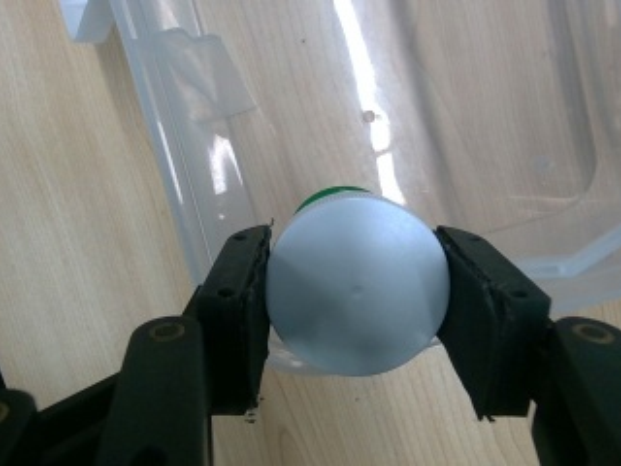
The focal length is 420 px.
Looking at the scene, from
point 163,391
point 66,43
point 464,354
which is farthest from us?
point 66,43

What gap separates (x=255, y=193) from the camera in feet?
0.70

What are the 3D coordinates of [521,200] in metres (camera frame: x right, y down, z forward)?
(0.109, -0.017, 0.215)

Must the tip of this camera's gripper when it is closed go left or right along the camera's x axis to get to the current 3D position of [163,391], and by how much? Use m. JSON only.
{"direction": "left", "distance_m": 0.030}

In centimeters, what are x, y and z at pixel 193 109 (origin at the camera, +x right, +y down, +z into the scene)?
(-5.8, -6.1, 21.0)

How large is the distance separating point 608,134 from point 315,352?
0.21 metres

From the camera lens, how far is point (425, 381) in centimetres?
22.3

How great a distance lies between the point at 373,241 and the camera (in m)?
0.09

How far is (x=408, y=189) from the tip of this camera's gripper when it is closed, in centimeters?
11.3

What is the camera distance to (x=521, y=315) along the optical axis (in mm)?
69

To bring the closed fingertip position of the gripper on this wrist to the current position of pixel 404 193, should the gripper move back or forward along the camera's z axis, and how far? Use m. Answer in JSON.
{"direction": "forward", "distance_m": 0.102}

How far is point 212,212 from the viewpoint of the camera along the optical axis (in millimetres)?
215

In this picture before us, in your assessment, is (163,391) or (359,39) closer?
(163,391)

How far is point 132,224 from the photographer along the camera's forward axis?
21.5 cm

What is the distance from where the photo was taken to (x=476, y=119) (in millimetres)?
212

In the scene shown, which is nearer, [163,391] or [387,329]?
[163,391]

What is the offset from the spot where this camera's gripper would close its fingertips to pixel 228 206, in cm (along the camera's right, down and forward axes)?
(-5.2, -2.0, 10.2)

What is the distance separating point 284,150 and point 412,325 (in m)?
0.14

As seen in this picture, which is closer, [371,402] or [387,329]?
[387,329]

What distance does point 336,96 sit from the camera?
210 mm

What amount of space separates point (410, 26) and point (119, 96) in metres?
0.15

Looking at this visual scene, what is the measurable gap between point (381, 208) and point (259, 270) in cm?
2.8

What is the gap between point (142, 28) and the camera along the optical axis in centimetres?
20.5

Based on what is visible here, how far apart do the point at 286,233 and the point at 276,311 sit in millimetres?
16

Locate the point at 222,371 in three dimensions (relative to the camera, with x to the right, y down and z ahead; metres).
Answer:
(-0.016, 0.025, 0.075)

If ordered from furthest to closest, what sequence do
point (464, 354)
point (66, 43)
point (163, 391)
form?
point (66, 43)
point (464, 354)
point (163, 391)

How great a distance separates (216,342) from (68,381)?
19.4cm
